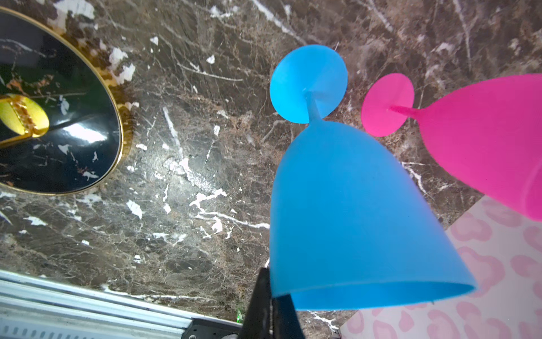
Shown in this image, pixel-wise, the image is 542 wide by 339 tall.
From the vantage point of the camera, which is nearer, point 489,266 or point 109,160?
point 109,160

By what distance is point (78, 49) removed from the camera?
174 millimetres

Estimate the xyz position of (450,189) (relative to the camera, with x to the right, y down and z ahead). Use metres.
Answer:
(0.325, 0.032, 0.339)

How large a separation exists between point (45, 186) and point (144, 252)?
13.4cm

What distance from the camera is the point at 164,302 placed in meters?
0.32

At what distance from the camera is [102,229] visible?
249 mm

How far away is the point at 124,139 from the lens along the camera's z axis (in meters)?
0.19

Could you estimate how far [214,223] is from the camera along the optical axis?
0.907 ft

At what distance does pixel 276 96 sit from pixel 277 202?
0.456 ft

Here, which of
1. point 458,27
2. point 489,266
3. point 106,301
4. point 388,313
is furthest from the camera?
point 388,313

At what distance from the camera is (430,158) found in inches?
11.87

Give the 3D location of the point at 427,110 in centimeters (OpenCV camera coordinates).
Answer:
(15.1, -5.4, 18.1)

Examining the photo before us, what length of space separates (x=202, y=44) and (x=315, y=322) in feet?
1.76

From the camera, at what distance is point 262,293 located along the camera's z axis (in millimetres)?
73

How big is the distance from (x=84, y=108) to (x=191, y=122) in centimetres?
9.2

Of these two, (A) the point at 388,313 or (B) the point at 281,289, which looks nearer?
(B) the point at 281,289

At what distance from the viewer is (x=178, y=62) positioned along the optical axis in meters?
0.19
